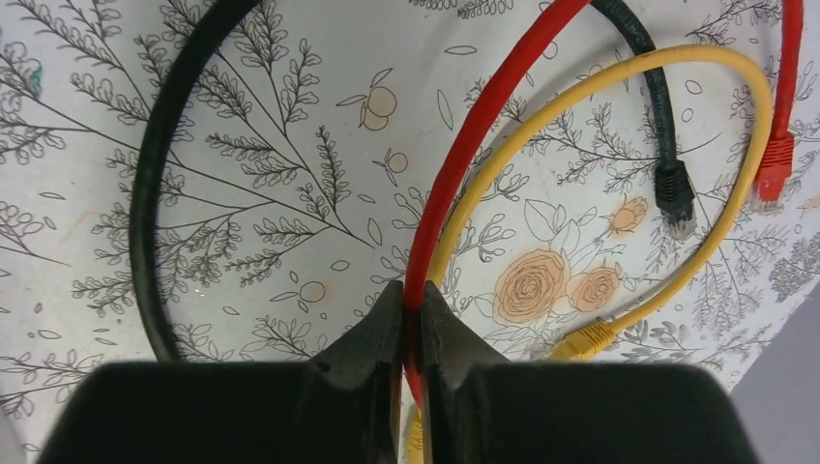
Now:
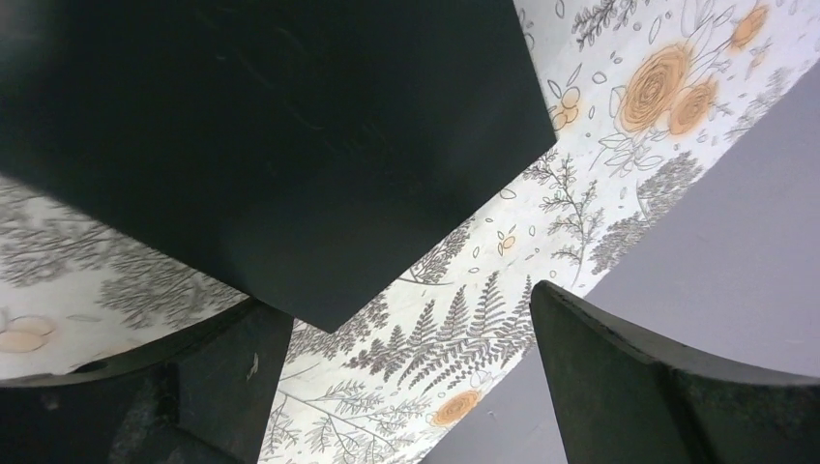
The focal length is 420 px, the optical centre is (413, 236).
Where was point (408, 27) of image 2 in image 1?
out of view
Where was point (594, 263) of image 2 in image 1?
out of view
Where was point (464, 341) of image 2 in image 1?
out of view
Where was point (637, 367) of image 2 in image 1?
on the gripper
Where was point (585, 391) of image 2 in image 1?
on the gripper
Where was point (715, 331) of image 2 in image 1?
out of view
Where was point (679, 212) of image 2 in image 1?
out of view
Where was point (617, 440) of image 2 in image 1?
on the gripper
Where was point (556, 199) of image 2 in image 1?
out of view
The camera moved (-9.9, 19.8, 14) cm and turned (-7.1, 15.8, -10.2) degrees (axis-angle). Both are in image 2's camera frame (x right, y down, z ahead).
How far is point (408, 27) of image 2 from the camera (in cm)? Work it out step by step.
Same point in image 1: out of view, so can't triangulate
Estimated depth ≈ 9.3 cm
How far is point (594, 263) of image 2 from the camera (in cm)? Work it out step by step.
Same point in image 1: out of view, so can't triangulate
Estimated depth ≈ 26.5 cm
